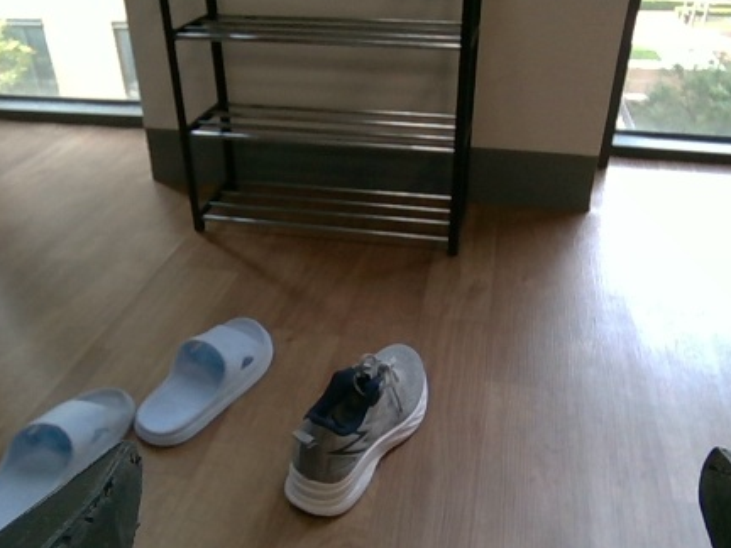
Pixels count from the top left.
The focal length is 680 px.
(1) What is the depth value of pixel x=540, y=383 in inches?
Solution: approximately 35.2 inches
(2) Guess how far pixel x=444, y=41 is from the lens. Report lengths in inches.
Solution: approximately 46.8 inches
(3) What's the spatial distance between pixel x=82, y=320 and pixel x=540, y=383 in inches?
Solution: approximately 27.4 inches
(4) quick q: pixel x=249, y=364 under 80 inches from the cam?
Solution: yes
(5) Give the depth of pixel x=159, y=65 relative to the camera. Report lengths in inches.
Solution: approximately 56.8 inches
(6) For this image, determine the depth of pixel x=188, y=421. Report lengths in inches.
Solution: approximately 31.8 inches
